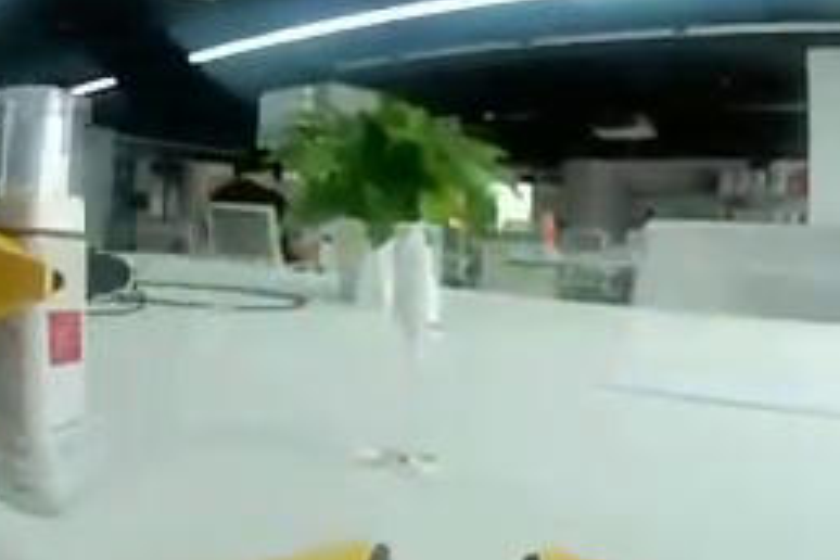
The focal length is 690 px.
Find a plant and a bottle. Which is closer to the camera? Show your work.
Plant: at (389, 167), depth ≈ 95.8 cm
Bottle: at (34, 356), depth ≈ 16.1 cm
Depths: 16.1 < 95.8
Answer: bottle
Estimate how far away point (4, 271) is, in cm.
14.7
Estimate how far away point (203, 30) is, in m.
4.67
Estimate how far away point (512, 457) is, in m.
0.36
